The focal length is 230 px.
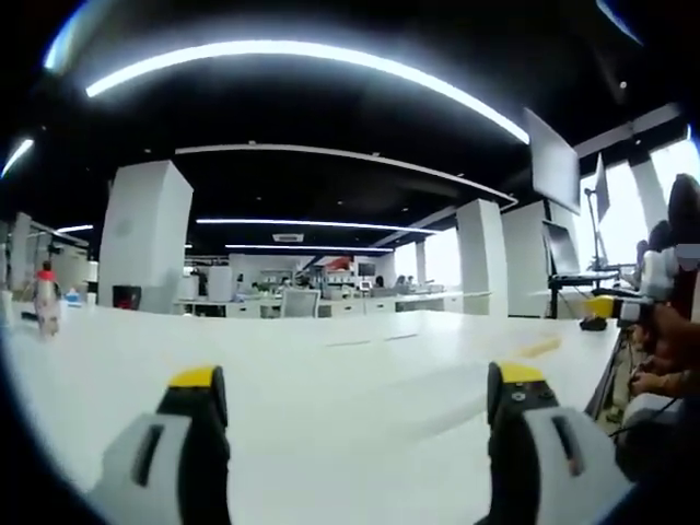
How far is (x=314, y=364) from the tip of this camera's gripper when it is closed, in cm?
35.5

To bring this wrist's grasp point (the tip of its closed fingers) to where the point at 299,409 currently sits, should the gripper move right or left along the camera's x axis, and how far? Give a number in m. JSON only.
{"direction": "left", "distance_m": 0.067}

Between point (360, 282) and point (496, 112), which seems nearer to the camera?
point (496, 112)

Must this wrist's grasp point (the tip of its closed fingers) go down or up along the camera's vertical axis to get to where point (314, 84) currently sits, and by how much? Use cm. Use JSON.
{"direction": "up", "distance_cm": 175.0}

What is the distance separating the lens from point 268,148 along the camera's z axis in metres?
2.37

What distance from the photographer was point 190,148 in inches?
83.52

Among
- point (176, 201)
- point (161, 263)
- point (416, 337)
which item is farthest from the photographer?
point (176, 201)

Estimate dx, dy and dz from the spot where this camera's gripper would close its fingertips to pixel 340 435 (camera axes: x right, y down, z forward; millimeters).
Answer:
(-11, 128, 64)

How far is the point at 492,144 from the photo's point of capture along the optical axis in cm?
255.1

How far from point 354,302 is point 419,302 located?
1258 millimetres

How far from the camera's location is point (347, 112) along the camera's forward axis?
6.971 feet

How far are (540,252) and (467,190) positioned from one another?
2.11 meters

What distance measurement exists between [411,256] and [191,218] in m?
5.57

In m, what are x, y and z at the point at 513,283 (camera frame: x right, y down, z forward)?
(3.647, 0.488, 4.330)

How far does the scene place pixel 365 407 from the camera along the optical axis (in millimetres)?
252

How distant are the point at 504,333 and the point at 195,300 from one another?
278.4cm

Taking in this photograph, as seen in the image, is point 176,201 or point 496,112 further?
point 176,201

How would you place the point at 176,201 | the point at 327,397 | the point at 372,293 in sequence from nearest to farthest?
the point at 327,397 < the point at 176,201 < the point at 372,293

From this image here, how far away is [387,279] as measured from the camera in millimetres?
5748

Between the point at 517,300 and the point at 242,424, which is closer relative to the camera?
the point at 242,424

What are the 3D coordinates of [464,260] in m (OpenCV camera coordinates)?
(2.319, -0.033, 4.448)

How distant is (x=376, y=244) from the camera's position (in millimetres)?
5773

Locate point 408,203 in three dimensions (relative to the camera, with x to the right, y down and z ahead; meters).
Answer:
(1.124, -1.197, 4.537)

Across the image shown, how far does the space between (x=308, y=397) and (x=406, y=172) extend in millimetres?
3586

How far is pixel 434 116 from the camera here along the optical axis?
2.17 m

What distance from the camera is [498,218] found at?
4.18 metres

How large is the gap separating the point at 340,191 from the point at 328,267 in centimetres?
213.1
